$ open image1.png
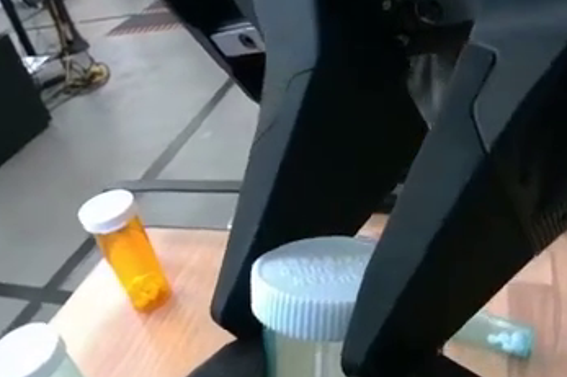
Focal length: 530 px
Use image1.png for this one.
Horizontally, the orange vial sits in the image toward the left.
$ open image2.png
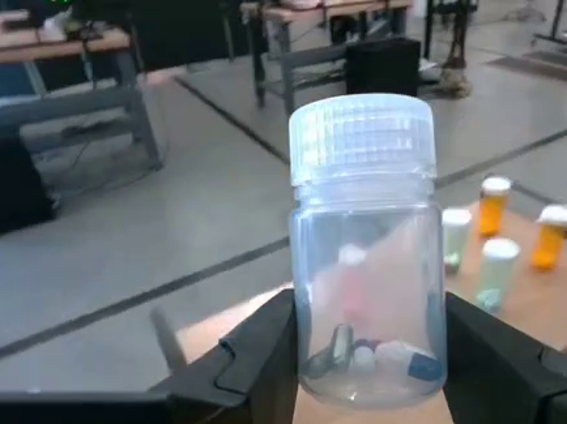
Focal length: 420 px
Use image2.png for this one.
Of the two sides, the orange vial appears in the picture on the right.
